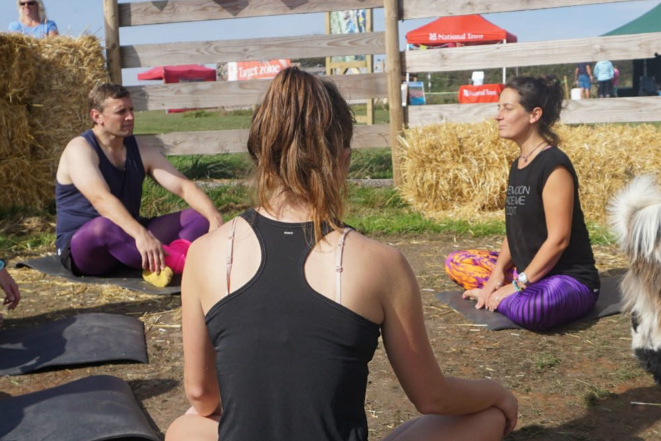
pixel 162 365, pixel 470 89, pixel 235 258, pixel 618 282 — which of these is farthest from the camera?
pixel 470 89

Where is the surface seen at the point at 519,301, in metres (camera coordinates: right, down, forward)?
(1.04, 0.44, 4.80)

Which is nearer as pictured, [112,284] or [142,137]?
[112,284]

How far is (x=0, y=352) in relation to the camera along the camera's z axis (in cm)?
474

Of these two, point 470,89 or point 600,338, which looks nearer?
point 600,338

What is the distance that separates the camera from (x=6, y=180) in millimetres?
9066

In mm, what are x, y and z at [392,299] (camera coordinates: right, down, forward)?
(161, 202, 2289)

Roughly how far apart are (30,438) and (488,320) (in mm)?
2533

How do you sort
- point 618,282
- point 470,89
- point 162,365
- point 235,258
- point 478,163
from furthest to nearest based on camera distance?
point 470,89 > point 478,163 > point 618,282 > point 162,365 > point 235,258

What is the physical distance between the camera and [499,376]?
165 inches

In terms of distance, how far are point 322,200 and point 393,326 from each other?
38 cm

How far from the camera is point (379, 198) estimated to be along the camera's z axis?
9.43 metres

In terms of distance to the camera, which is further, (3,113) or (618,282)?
(3,113)

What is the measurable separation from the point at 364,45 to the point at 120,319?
5.24 m

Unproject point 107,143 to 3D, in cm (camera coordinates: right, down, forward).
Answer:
(-147, -51, 615)

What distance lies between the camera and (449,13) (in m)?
9.50

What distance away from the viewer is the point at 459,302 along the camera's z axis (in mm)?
5424

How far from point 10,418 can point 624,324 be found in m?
3.17

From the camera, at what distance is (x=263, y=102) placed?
2.42 meters

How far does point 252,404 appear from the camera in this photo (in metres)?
2.25

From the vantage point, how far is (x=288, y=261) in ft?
7.39

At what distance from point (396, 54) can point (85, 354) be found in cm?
559

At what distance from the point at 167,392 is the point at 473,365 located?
1.47 metres
